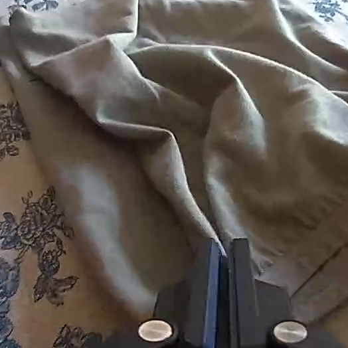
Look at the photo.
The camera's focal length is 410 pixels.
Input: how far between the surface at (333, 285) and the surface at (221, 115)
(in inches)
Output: 3.3 in
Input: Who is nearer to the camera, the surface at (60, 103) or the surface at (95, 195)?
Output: I'd say the surface at (95, 195).
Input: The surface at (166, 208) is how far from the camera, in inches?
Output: Its depth is about 6.2 in.
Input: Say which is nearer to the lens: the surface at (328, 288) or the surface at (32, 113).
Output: The surface at (328, 288), it seems.
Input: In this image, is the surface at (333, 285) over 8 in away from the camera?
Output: No
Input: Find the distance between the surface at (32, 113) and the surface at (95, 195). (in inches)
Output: About 2.5 in apart.
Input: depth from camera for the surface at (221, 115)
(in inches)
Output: Approximately 6.8 in.
